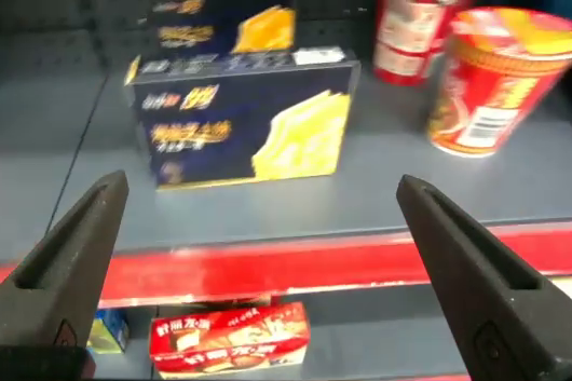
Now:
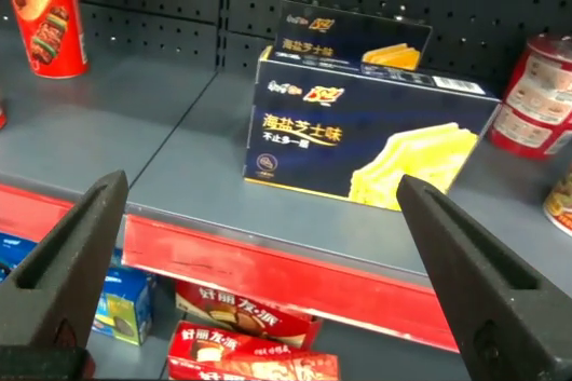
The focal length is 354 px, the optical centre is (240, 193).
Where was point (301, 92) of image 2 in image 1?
[177, 101]
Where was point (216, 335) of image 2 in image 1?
[189, 321]
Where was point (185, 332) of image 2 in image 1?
[159, 329]
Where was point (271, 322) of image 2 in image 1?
hidden
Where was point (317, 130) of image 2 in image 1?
[207, 128]
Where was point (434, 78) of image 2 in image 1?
[294, 55]
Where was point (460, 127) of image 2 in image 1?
[332, 93]
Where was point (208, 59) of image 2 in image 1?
[91, 65]
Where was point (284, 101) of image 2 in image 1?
[164, 114]
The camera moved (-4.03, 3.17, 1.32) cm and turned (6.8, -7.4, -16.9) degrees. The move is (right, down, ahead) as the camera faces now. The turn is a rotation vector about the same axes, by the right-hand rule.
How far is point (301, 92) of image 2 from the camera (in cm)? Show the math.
In image 1: (177, 101)
Lens distortion: small
Without the rotation = (177, 101) rotated by (-6.8, 7.4, 16.9) degrees = (246, 138)
Disparity in x = 246 − 301 = -55 px
Pixels from centre = 246 − 240 = 6 px
Depth = (focal length × move right − pixels from centre × move ahead) / disparity = (354 × (-4.03) − 6 × 1.32) / (-55) = (-1426.62 − 7.92) / (-55) = -1434.54 / (-55) = 26.1 cm
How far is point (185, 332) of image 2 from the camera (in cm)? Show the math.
In image 1: (159, 329)
Lens distortion: small
Without the rotation = (159, 329) rotated by (-6.8, 7.4, 16.9) degrees = (160, 350)
Disparity in x = 160 − 185 = -25 px
Pixels from centre = 160 − 240 = -80 px
Depth = (focal length × move right − pixels from centre × move ahead) / disparity = (354 × (-4.03) − (-80) × 1.32) / (-25) = (-1426.62 − (-105.6)) / (-25) = -1321.02 / (-25) = 52.8 cm
